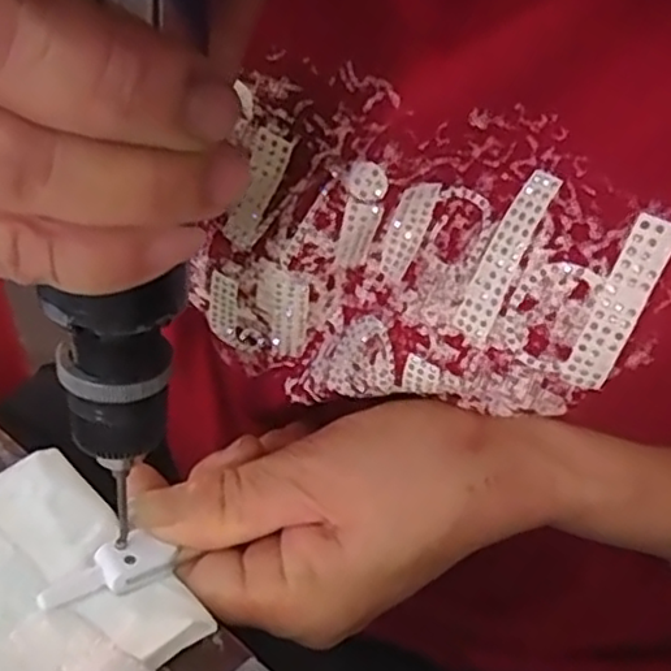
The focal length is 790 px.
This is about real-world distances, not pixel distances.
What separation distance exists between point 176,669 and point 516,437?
0.373ft

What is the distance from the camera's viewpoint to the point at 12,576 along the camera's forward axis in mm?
218

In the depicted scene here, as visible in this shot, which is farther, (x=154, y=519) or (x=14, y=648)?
(x=154, y=519)

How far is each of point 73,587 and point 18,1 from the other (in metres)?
0.159

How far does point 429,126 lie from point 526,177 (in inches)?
1.05

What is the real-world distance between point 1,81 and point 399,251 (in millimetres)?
125

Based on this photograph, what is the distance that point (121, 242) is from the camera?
0.482 ft

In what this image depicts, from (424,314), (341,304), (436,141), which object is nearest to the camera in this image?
(436,141)

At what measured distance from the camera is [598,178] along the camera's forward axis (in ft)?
0.597

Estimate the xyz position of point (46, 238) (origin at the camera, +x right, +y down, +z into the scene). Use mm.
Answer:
(-54, -18, 143)

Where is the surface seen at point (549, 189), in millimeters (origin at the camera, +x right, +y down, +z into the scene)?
(49, -34, 191)

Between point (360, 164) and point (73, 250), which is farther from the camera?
point (360, 164)

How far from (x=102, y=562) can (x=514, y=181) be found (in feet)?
0.499

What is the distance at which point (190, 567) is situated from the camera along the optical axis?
0.231 meters

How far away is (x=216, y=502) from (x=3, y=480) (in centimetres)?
7.2

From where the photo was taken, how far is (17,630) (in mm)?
207

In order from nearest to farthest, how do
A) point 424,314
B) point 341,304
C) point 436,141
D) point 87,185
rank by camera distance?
point 87,185, point 436,141, point 424,314, point 341,304

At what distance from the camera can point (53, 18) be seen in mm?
121

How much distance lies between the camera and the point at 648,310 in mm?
185

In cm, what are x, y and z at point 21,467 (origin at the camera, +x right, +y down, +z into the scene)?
(-10.0, 4.2, 24.4)

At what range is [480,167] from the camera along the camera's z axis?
0.667 ft

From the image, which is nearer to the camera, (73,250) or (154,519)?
(73,250)

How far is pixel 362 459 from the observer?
219mm
